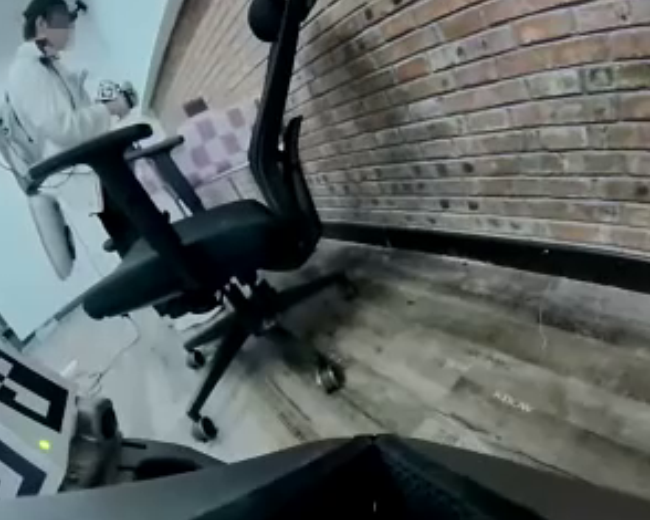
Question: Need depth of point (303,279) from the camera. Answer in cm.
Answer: 142.2

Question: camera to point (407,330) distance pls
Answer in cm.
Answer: 86.8

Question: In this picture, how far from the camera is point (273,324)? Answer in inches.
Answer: 35.9

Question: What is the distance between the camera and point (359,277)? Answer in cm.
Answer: 123.4

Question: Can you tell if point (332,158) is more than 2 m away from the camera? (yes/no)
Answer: no

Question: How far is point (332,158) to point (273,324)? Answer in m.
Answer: 0.733

